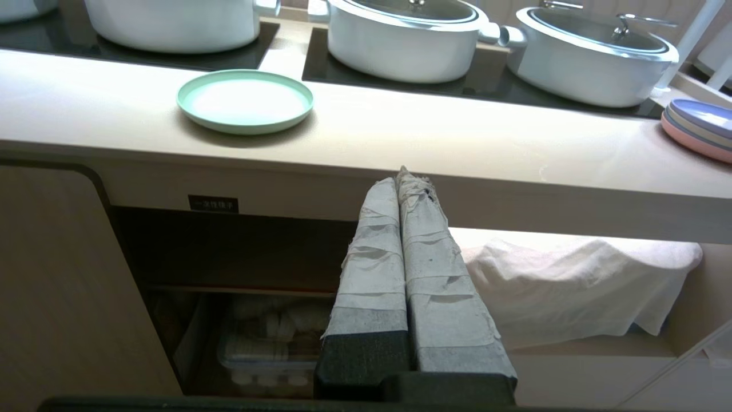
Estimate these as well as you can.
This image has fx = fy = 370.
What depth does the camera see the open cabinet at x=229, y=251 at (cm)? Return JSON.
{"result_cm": 87.8}
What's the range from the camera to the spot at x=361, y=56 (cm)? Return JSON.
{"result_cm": 71.5}
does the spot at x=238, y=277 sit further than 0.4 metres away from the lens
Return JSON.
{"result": true}
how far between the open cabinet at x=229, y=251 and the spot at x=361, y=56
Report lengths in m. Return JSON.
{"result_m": 0.533}
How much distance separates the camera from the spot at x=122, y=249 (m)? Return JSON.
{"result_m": 0.557}
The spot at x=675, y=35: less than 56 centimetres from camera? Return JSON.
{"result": false}
